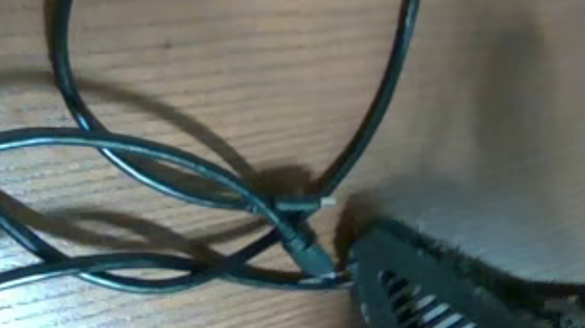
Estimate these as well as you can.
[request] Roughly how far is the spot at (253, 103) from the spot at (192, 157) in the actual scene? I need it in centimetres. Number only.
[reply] 3.1
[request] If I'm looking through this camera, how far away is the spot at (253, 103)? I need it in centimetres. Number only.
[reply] 21.0
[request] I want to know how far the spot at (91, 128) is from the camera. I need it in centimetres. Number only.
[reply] 17.4
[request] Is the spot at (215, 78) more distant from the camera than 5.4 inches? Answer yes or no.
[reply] yes
